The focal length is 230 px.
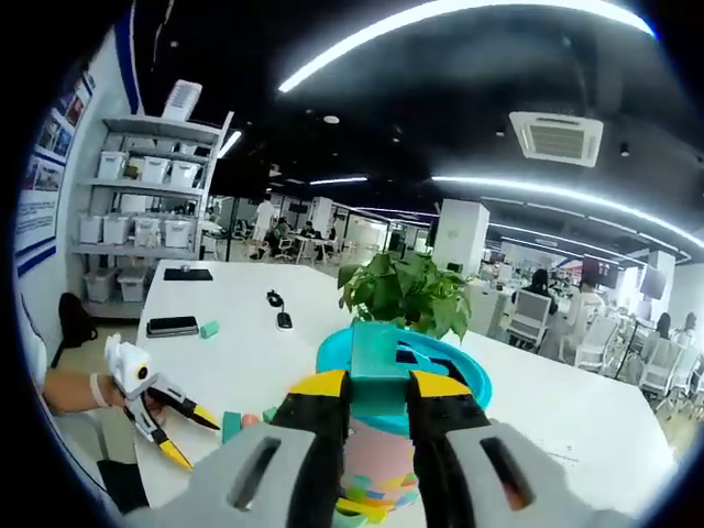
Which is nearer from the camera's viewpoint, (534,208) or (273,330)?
(273,330)

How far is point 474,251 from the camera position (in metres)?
4.969

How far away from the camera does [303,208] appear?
5.689 m

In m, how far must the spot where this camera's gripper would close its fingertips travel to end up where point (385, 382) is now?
0.024

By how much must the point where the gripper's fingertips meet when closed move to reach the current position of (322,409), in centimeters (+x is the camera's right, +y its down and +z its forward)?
(-2.8, -0.4, -5.7)

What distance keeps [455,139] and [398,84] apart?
1.178m

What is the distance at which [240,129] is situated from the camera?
312.0cm

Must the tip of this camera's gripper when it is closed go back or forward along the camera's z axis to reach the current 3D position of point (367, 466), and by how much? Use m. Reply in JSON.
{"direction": "forward", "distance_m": 0.025}

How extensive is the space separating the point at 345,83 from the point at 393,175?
9.052 ft

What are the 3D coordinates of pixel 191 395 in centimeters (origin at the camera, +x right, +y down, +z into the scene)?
(-32.9, 23.5, 28.1)

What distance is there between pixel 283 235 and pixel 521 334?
555.5 cm

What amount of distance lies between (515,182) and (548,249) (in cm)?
226.0

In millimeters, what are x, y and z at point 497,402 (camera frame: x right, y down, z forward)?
(318, 334, 440)

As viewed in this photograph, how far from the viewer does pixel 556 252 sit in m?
4.054

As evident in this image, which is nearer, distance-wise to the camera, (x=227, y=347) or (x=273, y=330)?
(x=227, y=347)

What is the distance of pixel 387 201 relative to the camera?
5.353 m

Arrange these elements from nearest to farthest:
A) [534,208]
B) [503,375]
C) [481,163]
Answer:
[503,375], [481,163], [534,208]

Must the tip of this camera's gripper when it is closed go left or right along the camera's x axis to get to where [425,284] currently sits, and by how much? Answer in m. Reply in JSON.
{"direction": "right", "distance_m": 0.113}

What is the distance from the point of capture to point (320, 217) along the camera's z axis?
5588 millimetres

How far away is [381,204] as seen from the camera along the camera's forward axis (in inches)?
212.26

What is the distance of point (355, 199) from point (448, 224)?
7.662 ft

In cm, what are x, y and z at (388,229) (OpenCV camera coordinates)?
(45.3, -92.5, 546.4)

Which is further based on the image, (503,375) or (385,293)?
(503,375)

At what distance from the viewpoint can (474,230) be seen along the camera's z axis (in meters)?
4.902

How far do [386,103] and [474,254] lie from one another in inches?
154.17

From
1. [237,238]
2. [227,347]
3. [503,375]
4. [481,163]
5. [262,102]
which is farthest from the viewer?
[237,238]

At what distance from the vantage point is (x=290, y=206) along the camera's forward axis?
5639 millimetres
